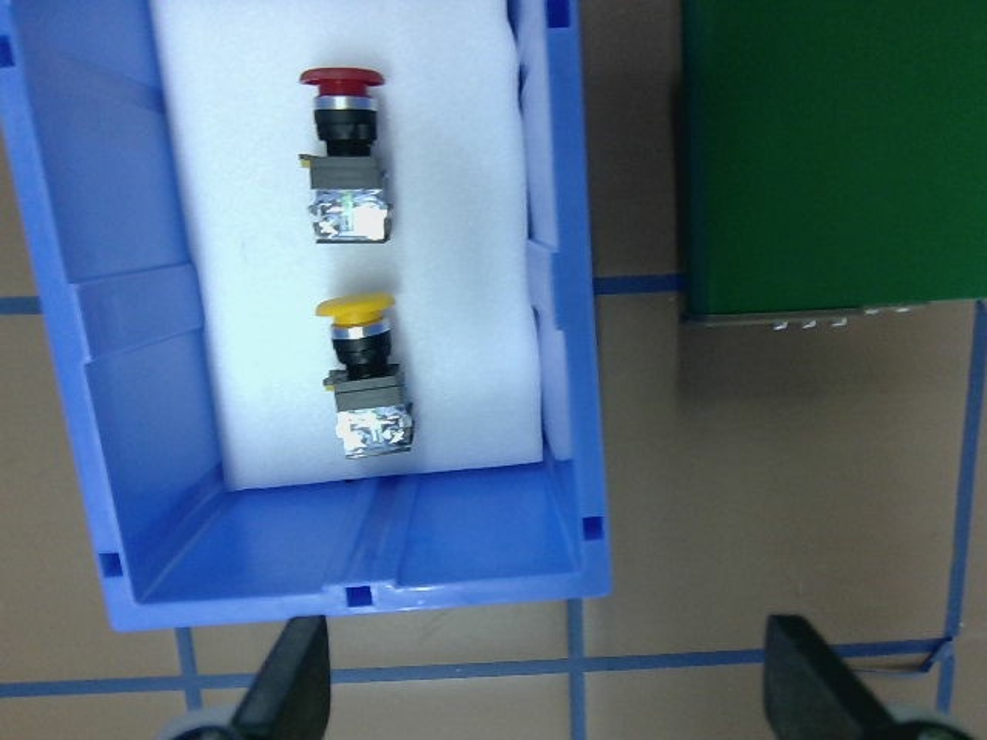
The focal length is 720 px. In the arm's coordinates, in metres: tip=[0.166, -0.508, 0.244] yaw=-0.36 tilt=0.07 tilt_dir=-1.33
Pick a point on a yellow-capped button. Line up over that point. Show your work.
Yellow-capped button: at (361, 309)
Where the gripper would land: (507, 411)
Gap right in the picture ≈ -0.070 m
Gap up in the picture ≈ 0.058 m
Picture right, in the arm's axes = (cos(yaw), sin(yaw)) = (cos(-0.36), sin(-0.36)) = (0.936, -0.352)
Picture up, in the arm's axes = (-sin(yaw), cos(yaw)) = (0.352, 0.936)
Move = gap right · picture right + gap up · picture up = -0.070 · (0.936, -0.352) + 0.058 · (0.352, 0.936) = (-0.045, 0.079) m
Target = tip + move = (0.166, -0.508) + (-0.045, 0.079) = (0.121, -0.429) m
Distance to move = √((-0.045)² + 0.079²) = 0.091 m
Lined up to begin with (within 0.02 m)? 0.091 ≥ 0.02, so no
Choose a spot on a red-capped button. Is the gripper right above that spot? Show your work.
Red-capped button: at (336, 80)
Where the gripper would land: (507, 411)
Gap right in the picture ≈ -0.074 m
Gap up in the picture ≈ 0.159 m
Picture right, in the arm's axes = (cos(yaw), sin(yaw)) = (cos(-0.36), sin(-0.36)) = (0.936, -0.352)
Picture up, in the arm's axes = (-sin(yaw), cos(yaw)) = (0.352, 0.936)
Move = gap right · picture right + gap up · picture up = -0.074 · (0.936, -0.352) + 0.159 · (0.352, 0.936) = (-0.013, 0.175) m
Target = tip + move = (0.166, -0.508) + (-0.013, 0.175) = (0.153, -0.333) m
Distance to move = √((-0.013)² + 0.175²) = 0.175 m
Lined up (within 0.02 m)? 0.175 ≥ 0.02, so no
